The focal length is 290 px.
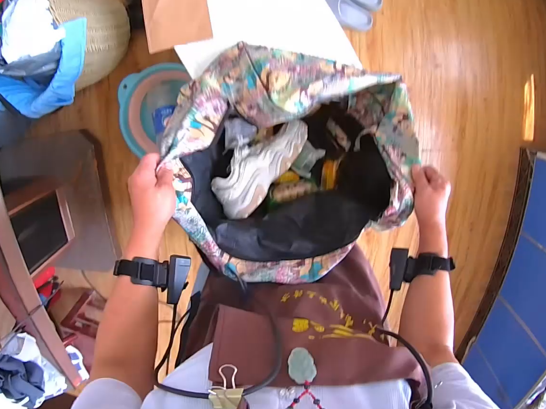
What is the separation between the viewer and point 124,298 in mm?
324

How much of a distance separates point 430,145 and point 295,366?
3.637 ft

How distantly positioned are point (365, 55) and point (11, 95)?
1.19 meters

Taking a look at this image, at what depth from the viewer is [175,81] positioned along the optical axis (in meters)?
0.92

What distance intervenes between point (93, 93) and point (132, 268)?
94.8 cm

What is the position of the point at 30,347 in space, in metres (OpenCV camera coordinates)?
(-0.599, 0.386, 0.492)

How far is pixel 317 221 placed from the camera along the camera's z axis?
0.56 metres

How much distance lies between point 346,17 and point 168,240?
1130mm

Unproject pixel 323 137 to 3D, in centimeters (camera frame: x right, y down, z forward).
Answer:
(13.3, -17.0, 73.7)

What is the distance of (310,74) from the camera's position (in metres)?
0.49

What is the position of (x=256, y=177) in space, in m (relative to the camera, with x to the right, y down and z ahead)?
(-0.033, -0.056, 0.605)

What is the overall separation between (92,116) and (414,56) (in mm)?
1303

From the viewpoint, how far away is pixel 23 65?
450 mm

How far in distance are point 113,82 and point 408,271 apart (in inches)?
44.49

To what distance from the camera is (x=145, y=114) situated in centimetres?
93.8

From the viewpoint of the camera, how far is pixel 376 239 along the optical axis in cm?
119.7

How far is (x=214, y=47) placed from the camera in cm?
62.7

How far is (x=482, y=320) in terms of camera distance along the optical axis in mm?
1303
